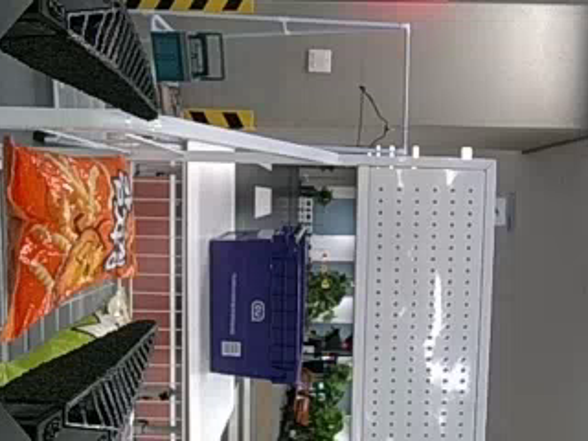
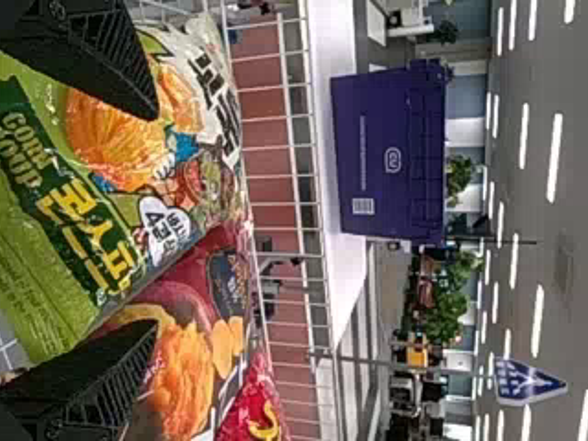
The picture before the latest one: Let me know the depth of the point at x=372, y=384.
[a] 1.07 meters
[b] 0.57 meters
b

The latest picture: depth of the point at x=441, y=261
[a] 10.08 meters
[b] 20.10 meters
a

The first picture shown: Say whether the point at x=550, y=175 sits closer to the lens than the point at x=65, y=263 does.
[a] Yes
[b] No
b

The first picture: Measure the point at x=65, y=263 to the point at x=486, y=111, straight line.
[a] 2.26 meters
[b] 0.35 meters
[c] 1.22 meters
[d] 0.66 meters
a

